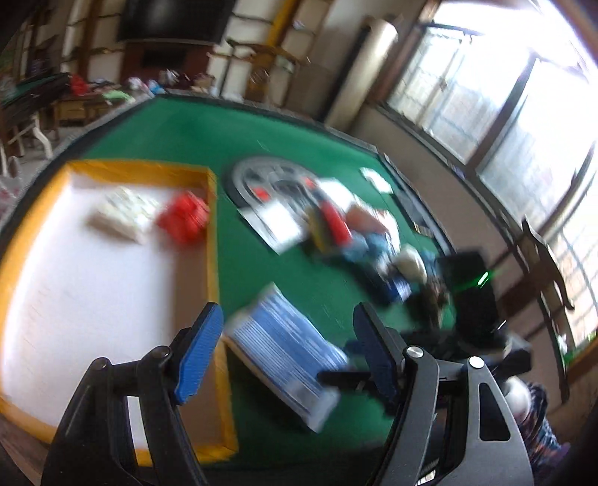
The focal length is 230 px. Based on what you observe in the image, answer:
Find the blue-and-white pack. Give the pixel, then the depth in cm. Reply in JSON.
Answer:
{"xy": [284, 351], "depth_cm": 18.5}

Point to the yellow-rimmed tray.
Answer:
(213,239)

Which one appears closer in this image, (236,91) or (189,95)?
(189,95)

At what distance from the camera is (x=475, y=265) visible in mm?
104

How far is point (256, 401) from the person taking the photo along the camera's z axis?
16.4 cm

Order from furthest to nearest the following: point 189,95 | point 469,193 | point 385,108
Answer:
1. point 385,108
2. point 469,193
3. point 189,95

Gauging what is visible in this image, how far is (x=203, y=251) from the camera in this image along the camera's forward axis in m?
0.237

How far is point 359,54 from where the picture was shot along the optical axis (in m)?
1.396

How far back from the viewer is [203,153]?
0.374 meters

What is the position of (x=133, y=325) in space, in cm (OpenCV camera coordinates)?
(-13.6, 6.9, 16.3)

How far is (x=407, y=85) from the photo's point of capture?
157.3 centimetres

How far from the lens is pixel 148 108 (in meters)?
0.444

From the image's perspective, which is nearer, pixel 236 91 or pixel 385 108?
pixel 385 108

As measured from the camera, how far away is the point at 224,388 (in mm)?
135

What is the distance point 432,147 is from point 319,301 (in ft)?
4.956

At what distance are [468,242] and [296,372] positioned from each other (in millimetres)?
1274

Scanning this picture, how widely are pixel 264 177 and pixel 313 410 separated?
352 millimetres

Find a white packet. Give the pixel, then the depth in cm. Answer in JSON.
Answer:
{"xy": [123, 213], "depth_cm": 20.4}

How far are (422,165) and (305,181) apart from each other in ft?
4.275

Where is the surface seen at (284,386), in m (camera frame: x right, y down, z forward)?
(-0.003, 0.115, 0.167)

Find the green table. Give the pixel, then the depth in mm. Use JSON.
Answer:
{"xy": [299, 150], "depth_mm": 529}
